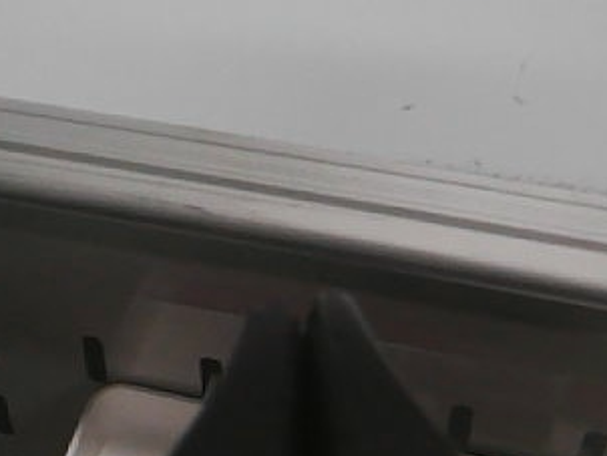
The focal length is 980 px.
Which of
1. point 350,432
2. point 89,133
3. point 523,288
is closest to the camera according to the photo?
point 350,432

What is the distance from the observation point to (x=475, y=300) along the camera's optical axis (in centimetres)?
19.2

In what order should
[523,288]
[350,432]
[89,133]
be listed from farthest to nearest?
[89,133], [523,288], [350,432]

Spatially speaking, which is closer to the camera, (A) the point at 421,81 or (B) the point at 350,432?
(B) the point at 350,432

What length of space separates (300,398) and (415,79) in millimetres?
130

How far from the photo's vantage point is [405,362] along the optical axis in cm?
20.8

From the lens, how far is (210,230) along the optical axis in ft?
0.638

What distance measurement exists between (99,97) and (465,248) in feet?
0.285

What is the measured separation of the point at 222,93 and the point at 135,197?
3.5 cm

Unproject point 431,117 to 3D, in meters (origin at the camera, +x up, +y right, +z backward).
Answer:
(0.024, 0.028, -0.212)

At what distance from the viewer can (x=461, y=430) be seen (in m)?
0.224

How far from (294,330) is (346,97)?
0.114 metres

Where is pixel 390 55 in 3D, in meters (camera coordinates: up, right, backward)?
(0.038, 0.019, -0.213)

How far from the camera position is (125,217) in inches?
7.69

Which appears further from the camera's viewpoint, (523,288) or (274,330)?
(523,288)

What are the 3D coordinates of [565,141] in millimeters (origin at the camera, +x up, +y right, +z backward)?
(18, 56, -209)

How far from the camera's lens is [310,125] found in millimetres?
213

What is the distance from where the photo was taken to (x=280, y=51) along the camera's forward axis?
0.215 metres

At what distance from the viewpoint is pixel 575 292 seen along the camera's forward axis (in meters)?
0.186

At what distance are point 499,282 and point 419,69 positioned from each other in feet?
0.171

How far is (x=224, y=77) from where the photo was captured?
215mm

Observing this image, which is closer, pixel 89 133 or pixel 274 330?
pixel 274 330

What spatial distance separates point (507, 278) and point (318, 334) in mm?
91
